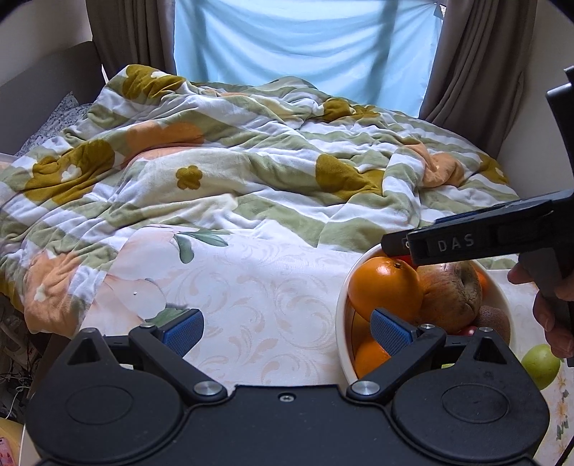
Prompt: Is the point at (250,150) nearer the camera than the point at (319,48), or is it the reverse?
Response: Of the point at (250,150) and the point at (319,48), nearest the camera position is the point at (250,150).

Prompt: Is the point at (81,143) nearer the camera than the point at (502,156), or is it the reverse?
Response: Of the point at (81,143) and the point at (502,156), nearest the camera position is the point at (81,143).

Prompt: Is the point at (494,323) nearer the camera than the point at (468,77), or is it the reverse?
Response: Of the point at (494,323) and the point at (468,77), nearest the camera position is the point at (494,323).

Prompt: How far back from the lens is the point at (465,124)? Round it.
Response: In camera coordinates, the point at (465,124) has a depth of 97 centimetres.

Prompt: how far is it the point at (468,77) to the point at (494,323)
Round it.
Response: The point at (468,77) and the point at (494,323) sit about 120 centimetres from each other.

